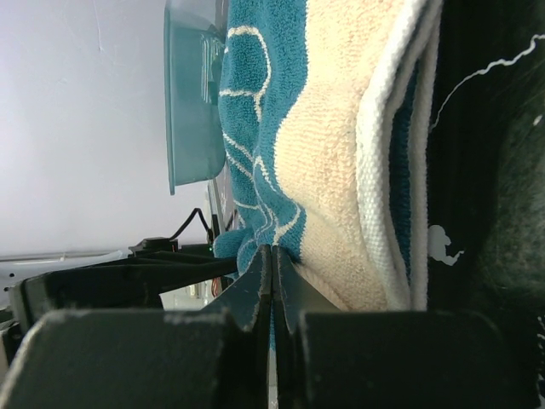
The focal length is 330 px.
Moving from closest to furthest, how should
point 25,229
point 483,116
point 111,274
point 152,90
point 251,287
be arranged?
point 483,116 → point 251,287 → point 111,274 → point 152,90 → point 25,229

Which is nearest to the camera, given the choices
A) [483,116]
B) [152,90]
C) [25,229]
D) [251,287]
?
[483,116]

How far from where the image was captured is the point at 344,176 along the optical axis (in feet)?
0.278

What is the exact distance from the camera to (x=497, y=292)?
0.227 feet

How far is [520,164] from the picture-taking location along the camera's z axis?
64 mm

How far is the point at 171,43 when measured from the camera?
377 mm

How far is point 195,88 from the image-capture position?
42.3cm

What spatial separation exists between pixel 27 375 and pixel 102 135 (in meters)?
0.813

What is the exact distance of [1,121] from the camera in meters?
0.665

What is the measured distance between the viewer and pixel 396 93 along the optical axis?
3.00 inches

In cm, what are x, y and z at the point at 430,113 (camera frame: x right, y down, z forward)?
(3.9, -2.4, 8.3)

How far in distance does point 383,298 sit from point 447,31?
0.070 meters

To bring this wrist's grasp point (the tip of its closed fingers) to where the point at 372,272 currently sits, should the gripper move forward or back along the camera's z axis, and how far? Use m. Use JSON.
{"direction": "back", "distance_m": 0.060}

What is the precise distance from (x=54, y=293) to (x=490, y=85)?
0.183 m

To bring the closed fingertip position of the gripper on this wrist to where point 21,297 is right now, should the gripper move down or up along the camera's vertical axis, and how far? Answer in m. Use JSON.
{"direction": "down", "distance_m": 0.021}

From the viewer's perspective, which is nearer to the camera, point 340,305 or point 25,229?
point 340,305

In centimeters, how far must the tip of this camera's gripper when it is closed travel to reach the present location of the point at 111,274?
8.9

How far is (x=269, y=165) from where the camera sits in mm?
129

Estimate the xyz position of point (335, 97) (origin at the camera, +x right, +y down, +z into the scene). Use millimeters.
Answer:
(16, -30, 90)

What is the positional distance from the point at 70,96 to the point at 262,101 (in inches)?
26.68

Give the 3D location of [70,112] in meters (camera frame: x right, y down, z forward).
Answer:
(-0.431, -0.201, 0.692)

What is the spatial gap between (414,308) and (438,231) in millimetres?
21

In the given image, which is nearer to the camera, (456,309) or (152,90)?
(456,309)

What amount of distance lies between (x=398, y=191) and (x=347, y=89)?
3.0cm

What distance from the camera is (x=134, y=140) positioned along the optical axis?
0.760 m

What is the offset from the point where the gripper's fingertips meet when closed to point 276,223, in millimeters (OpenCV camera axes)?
(2, -12, 1)
